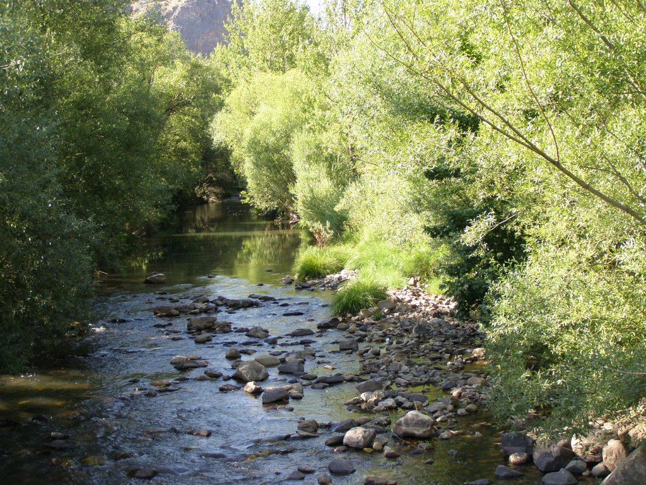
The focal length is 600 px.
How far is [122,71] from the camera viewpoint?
21.8 m

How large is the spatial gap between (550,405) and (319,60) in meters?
26.8

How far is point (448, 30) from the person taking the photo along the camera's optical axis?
13.2m

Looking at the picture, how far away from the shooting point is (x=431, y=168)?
38.7 feet

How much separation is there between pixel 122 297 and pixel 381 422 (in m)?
13.2

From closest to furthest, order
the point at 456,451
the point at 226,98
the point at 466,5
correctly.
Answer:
the point at 456,451, the point at 466,5, the point at 226,98

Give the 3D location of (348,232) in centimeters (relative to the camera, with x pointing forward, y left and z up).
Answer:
(2675, -114, 47)

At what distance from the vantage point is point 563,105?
25.2 feet

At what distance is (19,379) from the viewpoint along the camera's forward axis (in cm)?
1198

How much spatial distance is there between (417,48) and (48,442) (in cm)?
771

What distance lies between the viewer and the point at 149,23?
88.3 feet

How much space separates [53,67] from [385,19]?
8636 millimetres

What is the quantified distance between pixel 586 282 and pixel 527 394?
159cm

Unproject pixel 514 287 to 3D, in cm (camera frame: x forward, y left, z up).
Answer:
(823, -263, -62)

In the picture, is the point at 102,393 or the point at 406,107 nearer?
the point at 102,393

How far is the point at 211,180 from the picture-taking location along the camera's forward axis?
209ft

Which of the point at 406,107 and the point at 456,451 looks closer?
the point at 456,451

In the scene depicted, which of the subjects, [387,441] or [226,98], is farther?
[226,98]

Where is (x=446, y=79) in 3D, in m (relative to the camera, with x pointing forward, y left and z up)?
(6.26, -1.30, 1.71)

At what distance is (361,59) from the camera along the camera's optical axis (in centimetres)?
1819

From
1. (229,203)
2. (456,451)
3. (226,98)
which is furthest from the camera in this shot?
(229,203)

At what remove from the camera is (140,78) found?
85.7 ft

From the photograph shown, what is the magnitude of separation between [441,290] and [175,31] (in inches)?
1443
